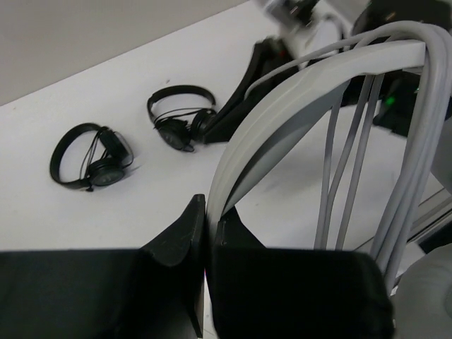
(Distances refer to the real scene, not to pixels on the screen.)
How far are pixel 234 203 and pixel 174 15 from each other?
2.449ft

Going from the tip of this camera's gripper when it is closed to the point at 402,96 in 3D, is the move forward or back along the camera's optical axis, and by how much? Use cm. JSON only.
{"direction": "forward", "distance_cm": 12.3}

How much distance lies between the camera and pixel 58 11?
0.563m

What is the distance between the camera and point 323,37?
0.795 feet

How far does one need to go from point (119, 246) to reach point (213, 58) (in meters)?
0.507

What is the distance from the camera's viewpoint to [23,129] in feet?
2.094

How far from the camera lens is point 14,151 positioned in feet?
2.020

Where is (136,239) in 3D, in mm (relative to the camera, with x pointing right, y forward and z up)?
(-174, 540, -132)

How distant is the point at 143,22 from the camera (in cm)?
68.2

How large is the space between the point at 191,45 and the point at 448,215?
708mm

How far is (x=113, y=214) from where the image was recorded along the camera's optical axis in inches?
22.05

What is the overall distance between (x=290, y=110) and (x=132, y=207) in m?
0.521

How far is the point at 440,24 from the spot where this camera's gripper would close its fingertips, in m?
0.222

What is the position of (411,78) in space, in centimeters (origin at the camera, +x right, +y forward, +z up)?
(17.9, 26.4, 9.1)

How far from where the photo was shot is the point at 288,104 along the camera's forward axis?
0.099 m

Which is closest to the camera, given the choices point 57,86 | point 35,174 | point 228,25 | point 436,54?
point 436,54

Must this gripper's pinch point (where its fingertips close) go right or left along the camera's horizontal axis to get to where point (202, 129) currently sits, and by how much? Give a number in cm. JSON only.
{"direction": "left", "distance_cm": 4.3}

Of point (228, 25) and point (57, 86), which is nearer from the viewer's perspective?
point (57, 86)

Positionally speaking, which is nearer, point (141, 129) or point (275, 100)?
point (275, 100)

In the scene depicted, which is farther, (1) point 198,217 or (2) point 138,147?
(2) point 138,147

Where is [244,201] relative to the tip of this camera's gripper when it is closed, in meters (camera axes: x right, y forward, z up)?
(0.044, 0.419, -0.044)

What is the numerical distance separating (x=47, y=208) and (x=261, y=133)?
0.606 metres

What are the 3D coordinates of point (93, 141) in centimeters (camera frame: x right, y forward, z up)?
(-28.2, 58.7, 6.5)

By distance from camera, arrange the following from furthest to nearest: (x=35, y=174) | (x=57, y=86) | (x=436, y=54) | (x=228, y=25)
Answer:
(x=228, y=25)
(x=57, y=86)
(x=35, y=174)
(x=436, y=54)

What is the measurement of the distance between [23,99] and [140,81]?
28.7 centimetres

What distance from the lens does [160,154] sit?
61.0cm

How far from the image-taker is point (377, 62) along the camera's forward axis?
10.0 cm
